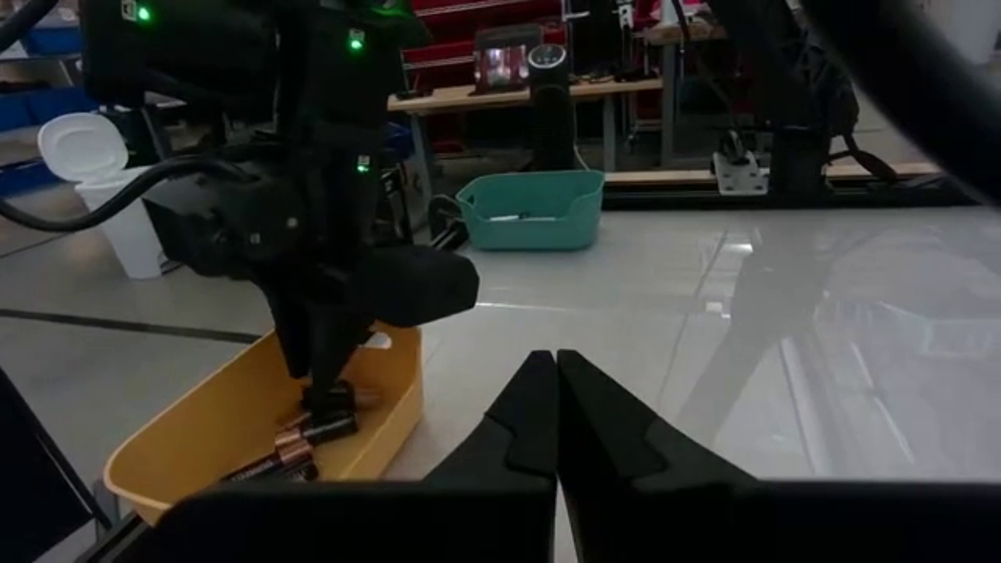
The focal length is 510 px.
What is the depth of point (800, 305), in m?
0.385
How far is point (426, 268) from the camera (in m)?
0.227
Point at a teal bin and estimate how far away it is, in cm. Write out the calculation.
Position in the image: (529, 221)
Opposite edges: (462, 210), (599, 210)
Span in the image = 599 − 462 = 137 px
Real span ≈ 14.5 cm
Depth = focal length × real span / span in the image = 510 × 14.5 / 137 = 54.0 cm
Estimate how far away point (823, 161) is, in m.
0.543
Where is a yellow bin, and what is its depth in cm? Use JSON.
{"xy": [210, 435], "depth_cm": 27.3}
